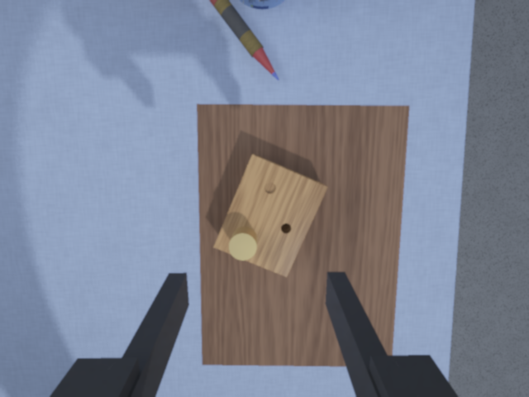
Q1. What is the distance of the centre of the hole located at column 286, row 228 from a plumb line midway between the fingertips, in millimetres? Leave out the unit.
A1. 26

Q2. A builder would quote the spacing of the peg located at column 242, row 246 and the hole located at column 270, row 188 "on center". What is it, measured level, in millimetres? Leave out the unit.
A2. 60

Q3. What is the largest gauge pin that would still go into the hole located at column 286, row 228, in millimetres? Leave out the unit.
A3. 11

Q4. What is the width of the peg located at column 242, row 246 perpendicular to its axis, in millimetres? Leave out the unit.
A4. 27

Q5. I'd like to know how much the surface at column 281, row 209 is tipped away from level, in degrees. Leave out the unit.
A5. 0

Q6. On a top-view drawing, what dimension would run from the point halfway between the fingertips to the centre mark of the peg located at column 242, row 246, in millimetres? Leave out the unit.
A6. 26

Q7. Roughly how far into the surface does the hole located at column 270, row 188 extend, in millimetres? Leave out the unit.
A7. 4

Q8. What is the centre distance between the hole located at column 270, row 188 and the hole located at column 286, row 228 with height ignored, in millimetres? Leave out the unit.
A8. 45

